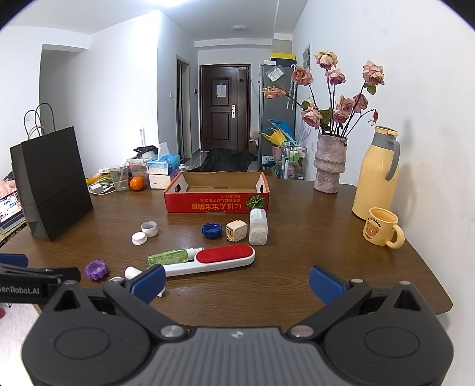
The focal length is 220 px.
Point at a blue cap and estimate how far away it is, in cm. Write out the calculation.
Location: (211, 229)
Opposite edges: (201, 230), (222, 230)
Span in the image = 222 - 201 = 21 px
Physical span ≈ 5.3 cm
Distance from the camera = focal length · physical span / span in the image = 220 · 5.3 / 21 = 55.5 cm
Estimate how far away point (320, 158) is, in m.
0.830
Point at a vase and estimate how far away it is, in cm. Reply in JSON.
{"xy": [330, 156], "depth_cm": 79.4}
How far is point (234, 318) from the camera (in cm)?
35.1
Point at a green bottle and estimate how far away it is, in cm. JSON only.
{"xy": [175, 256], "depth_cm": 46.1}
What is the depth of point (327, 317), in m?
0.062
